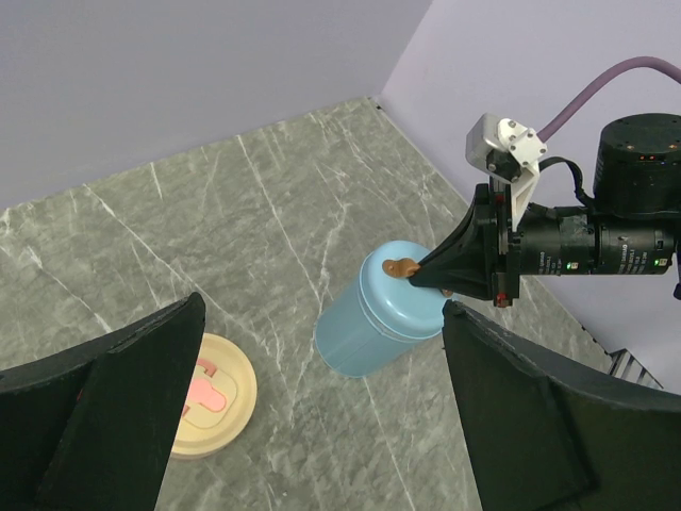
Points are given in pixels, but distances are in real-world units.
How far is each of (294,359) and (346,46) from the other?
51.6 centimetres

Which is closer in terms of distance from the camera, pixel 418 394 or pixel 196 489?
pixel 196 489

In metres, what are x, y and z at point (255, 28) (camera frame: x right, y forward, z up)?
(-0.107, 0.534, 0.297)

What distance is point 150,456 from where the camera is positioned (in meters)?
0.108

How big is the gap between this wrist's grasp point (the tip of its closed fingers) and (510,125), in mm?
238

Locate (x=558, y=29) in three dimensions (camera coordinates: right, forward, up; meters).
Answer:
(0.339, 0.637, 0.354)

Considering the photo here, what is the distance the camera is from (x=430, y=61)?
0.798 meters

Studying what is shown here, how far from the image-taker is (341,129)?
783 mm

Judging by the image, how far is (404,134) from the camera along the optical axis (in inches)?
33.83

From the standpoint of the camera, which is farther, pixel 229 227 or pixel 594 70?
pixel 594 70

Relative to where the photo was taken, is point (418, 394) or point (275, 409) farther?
point (418, 394)

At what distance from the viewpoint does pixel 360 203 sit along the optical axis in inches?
27.71

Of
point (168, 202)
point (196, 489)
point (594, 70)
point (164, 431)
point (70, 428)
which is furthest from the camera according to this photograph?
point (594, 70)

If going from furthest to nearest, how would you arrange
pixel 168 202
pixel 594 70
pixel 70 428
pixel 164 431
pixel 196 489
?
1. pixel 594 70
2. pixel 168 202
3. pixel 196 489
4. pixel 164 431
5. pixel 70 428

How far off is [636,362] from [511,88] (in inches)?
22.01

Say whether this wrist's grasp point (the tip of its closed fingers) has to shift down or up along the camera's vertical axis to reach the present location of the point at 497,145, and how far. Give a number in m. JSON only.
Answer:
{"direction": "up", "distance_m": 0.096}

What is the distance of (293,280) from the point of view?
1.895 feet

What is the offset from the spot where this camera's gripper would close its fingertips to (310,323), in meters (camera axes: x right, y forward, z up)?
(-0.033, 0.406, -0.069)

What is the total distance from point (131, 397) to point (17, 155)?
0.481 meters

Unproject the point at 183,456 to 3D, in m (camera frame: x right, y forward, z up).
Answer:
(-0.141, 0.374, -0.179)

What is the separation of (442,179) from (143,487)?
0.795 meters

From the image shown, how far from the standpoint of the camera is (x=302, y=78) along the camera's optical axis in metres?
0.683

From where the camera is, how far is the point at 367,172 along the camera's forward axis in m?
0.750

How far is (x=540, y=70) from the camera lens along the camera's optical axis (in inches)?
26.70

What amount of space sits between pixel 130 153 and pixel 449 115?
58.4cm

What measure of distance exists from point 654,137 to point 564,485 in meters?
0.285

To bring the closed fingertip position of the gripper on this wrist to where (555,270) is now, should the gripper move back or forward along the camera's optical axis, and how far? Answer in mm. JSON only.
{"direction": "forward", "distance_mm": 189}
